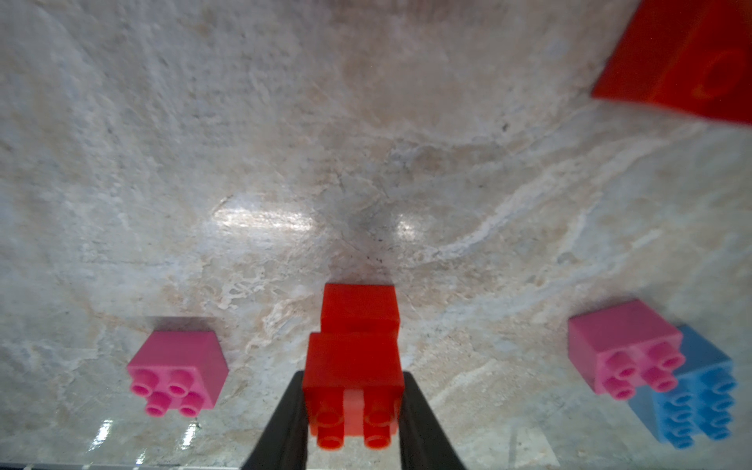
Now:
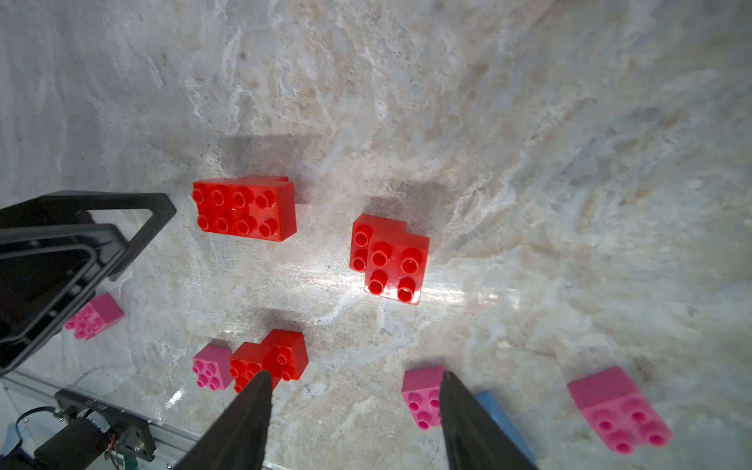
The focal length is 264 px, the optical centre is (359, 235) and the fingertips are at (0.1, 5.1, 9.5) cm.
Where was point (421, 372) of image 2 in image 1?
[606, 315]
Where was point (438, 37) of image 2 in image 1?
out of view
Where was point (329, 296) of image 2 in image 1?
[481, 198]
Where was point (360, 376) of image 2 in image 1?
[484, 337]
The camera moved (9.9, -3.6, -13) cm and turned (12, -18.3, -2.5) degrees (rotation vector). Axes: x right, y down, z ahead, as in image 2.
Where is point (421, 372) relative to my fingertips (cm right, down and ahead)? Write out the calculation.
Match in image 1: (606, 315)
Lens distortion: small
Corrected for the turn = (606, 315) rotated by (-12, 18.3, 2.5) degrees = (899, 473)
Parallax in x = 899 - 421 = 478 px
Pixels from centre = 899 - 359 = 540 px
Depth = (focal length × move right - pixels from centre × move ahead) / parallax = (264 × 9.9 - 540 × (-13)) / 478 = (2613.6 - (-7020)) / 478 = 9633.6 / 478 = 20.2 cm
Right of the camera ≈ 4.7 cm
Down from the camera ≈ 9.8 cm
Offset = (right, down, depth) - fingertips = (4.7, 9.8, 20.2) - (0.1, 5.1, 9.5) = (4.6, 4.7, 10.7) cm
Between the fingers? no
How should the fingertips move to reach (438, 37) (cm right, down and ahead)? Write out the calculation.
Match in image 1: out of view, so can't triangulate
Depth ≈ 14.1 cm
Right of the camera ≈ 4.2 cm
Down from the camera ≈ -9.9 cm
Offset = (right, down, depth) - fingertips = (4.2, -9.9, 14.1) - (0.1, 5.1, 9.5) = (4.1, -15.0, 4.6) cm
Between the fingers? no
